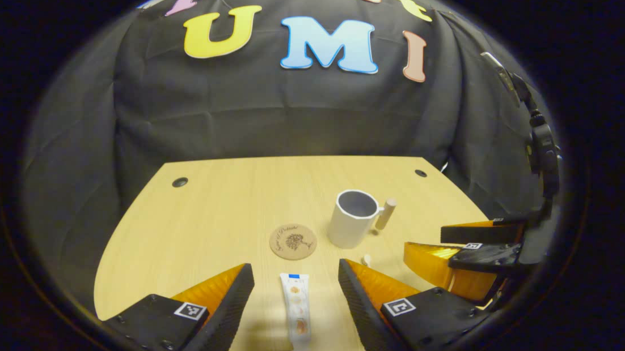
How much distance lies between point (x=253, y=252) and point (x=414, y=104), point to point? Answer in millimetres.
About 945 millimetres.

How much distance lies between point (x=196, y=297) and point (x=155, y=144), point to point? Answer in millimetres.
About 851 millimetres.

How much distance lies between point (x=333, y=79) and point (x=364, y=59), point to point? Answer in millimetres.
About 182 millimetres.

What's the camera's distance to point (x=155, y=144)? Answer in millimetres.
About 576 millimetres.

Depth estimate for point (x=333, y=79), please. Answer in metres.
About 0.650 metres.

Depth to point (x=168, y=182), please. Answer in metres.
About 0.482 metres.

